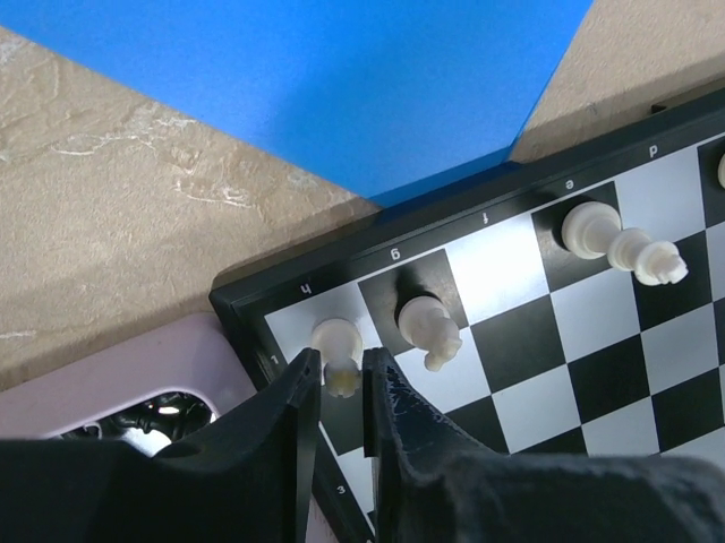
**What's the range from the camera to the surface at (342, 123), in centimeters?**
15.9 centimeters

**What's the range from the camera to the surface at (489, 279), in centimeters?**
16.9 centimeters

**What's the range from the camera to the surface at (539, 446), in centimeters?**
19.6 centimeters

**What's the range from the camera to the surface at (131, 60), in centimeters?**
14.5 centimeters

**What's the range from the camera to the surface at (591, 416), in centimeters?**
19.5 centimeters

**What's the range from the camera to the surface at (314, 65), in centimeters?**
15.2 centimeters

